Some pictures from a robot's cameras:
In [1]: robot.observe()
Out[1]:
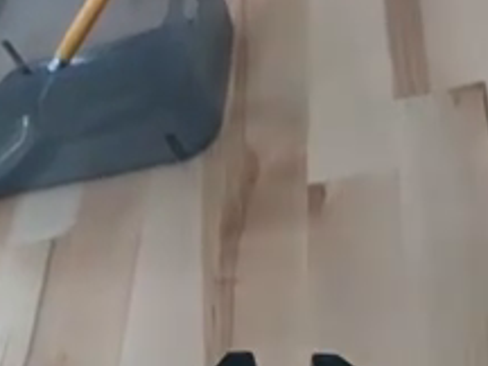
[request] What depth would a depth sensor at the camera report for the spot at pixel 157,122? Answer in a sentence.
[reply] The depth is 15.0 inches.
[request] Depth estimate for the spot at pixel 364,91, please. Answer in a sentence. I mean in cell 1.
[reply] Its depth is about 15.1 inches.
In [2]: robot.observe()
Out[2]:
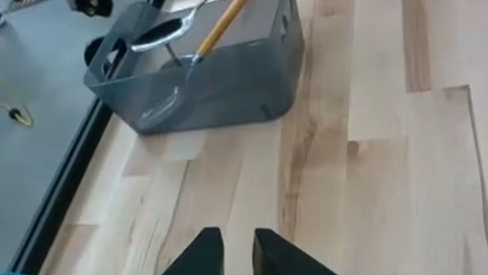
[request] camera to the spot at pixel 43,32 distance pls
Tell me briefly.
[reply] Looks like 122.0 inches.
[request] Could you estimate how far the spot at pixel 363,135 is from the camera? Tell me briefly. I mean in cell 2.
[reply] 13.9 inches or so.
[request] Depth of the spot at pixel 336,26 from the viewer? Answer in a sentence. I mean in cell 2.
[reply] I'd say 18.0 inches.
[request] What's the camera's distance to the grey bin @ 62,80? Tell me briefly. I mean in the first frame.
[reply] Around 14.3 inches.
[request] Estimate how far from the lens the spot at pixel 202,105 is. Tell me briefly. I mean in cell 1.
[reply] 15.1 inches.
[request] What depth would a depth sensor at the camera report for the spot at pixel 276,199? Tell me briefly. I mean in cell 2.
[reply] Roughly 13.5 inches.
